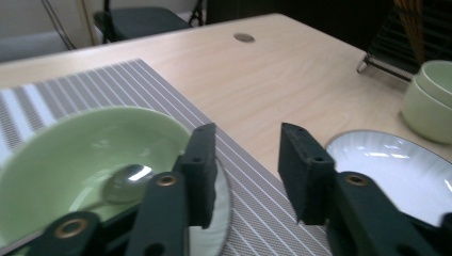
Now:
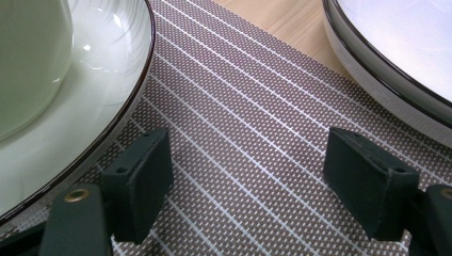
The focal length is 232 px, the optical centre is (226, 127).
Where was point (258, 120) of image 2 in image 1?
[279, 248]
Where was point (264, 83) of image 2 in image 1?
[282, 221]
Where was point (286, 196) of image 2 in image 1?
out of view
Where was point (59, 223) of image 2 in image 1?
on the gripper
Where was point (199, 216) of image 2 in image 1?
out of view
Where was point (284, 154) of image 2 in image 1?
out of view
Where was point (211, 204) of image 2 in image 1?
out of view
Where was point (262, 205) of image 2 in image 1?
out of view
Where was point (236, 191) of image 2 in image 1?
out of view
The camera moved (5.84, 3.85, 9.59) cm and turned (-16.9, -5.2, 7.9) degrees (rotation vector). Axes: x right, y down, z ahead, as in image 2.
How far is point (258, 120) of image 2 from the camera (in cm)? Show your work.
Match in image 1: (279, 248)
Lens distortion: small
Without the rotation = (279, 248) rotated by (16.9, 5.2, -7.9) degrees = (306, 164)
Disparity in x = 306 − 258 = 48 px
Pixels from centre = 306 − 226 = 80 px
Depth = (focal length × move right − pixels from centre × move ahead) ÷ disparity = (232 × 5.84 − 80 × 9.59) ÷ 48 = (1354.88 − 767.2) ÷ 48 = 587.68 ÷ 48 = 12.2 cm
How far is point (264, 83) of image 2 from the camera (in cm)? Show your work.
Match in image 1: (282, 221)
Lens distortion: small
Without the rotation = (282, 221) rotated by (16.9, 5.2, -7.9) degrees = (308, 140)
Disparity in y = 140 − 83 = 57 px
Pixels from centre = 140 − 127 = 13 px
Depth = (focal length × move down − pixels from centre × move ahead) ÷ disparity = (232 × 3.85 − 13 × 9.59) ÷ 57 = (893.2 − 124.67) ÷ 57 = 768.53 ÷ 57 = 13.5 cm
